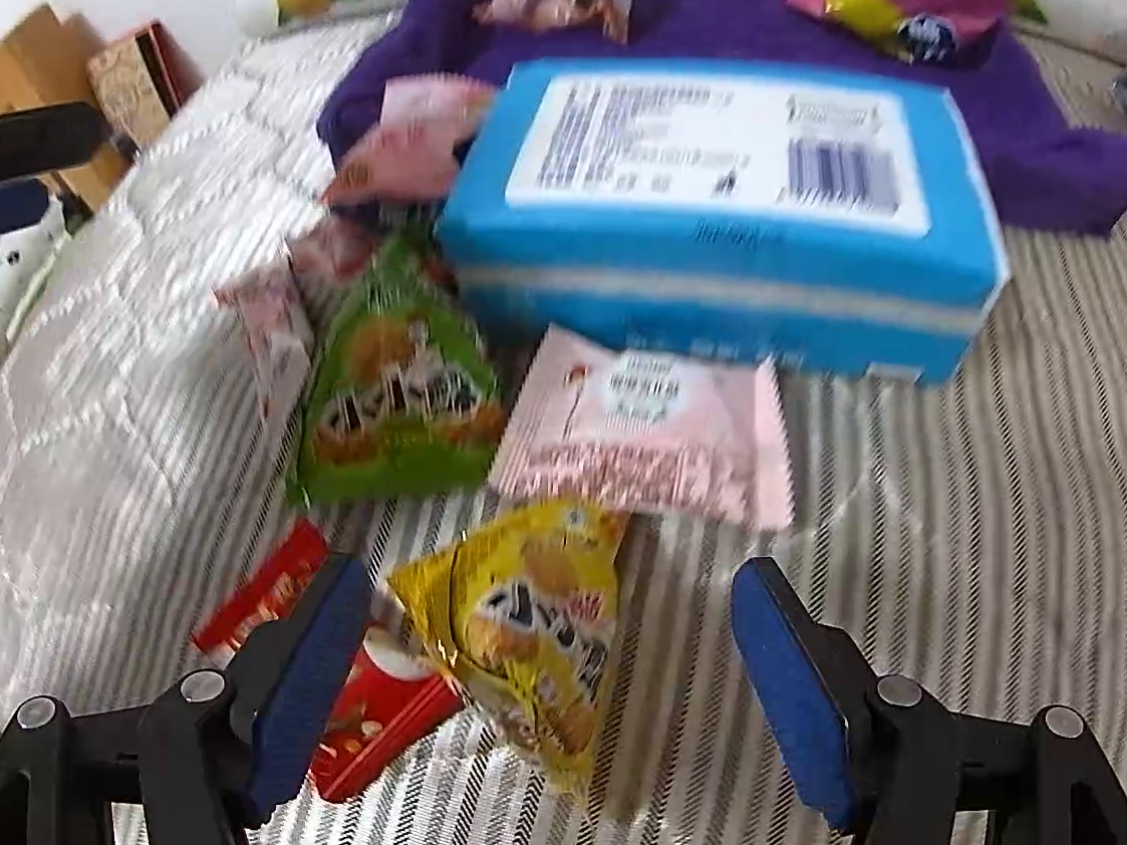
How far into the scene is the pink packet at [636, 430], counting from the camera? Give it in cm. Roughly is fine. about 16 centimeters
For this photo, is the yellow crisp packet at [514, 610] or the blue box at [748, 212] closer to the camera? the yellow crisp packet
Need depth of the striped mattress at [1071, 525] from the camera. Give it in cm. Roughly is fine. about 14 centimeters
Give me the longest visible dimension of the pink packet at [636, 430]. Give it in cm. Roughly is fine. about 8 centimeters
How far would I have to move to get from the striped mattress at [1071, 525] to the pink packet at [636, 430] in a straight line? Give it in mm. about 143 millimeters
